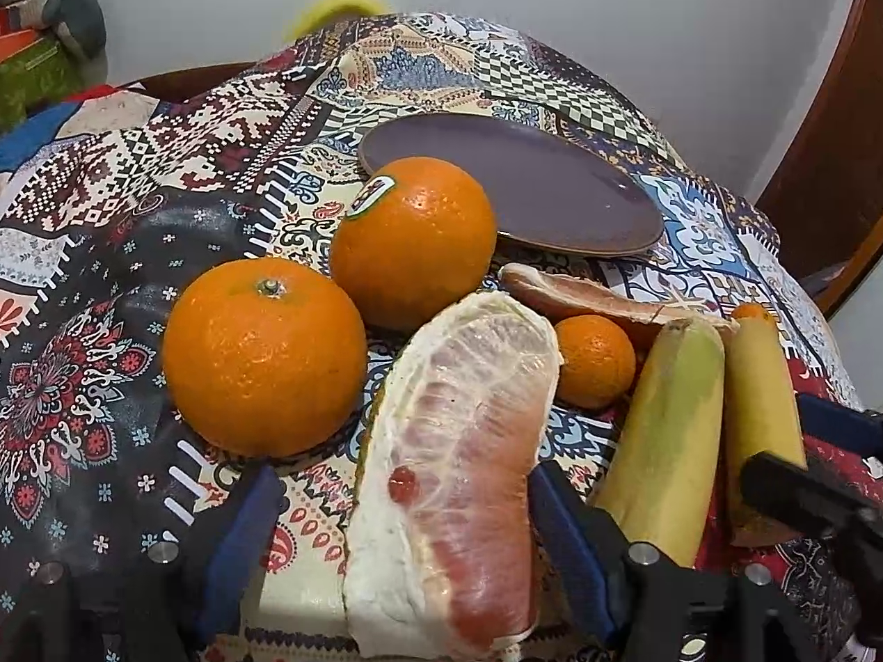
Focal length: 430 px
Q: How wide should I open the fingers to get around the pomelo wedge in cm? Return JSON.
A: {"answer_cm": 4.5}
